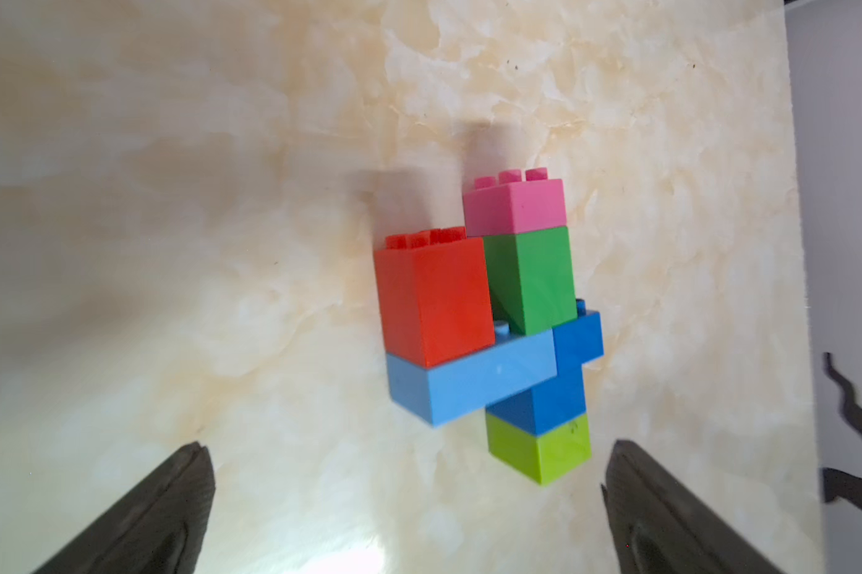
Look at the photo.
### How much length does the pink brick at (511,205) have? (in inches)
1.7 inches.

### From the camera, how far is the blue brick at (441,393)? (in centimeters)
15.1 centimeters.

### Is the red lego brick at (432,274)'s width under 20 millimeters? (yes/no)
No.

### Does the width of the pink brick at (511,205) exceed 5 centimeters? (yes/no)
No.

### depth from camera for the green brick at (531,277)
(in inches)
7.0 inches.

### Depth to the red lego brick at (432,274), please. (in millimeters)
153 millimeters.

